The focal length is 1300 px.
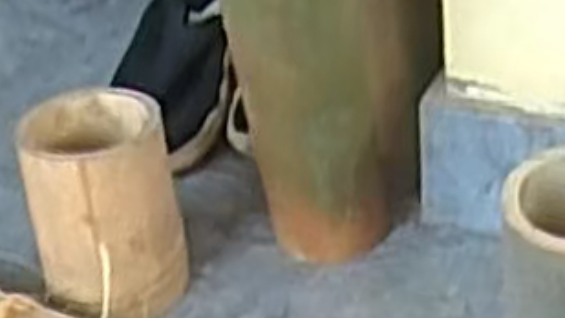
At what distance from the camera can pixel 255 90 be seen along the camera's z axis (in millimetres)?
811

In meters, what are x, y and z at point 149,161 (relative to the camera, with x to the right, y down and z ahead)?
(-0.084, 0.002, 0.823)

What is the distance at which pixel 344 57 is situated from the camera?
2.623 feet

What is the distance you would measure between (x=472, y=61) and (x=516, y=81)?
0.103 ft

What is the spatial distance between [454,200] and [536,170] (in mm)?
210

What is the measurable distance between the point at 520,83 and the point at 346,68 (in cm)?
12.2

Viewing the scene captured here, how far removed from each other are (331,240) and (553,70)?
0.187 metres

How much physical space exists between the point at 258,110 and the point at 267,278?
0.444ft

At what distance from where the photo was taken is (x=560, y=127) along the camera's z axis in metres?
0.844

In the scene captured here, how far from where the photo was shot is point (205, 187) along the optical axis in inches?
39.28

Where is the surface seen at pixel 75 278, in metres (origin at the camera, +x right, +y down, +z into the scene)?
(-0.132, 0.076, 0.836)

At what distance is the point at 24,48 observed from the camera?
1.183 metres

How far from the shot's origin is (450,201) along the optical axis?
2.996ft

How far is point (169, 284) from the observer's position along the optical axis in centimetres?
87.3

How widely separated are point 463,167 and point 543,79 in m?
0.093

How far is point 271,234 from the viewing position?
926mm

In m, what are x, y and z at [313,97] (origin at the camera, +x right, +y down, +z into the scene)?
(0.019, -0.038, 0.807)

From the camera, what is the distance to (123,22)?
3.938 ft
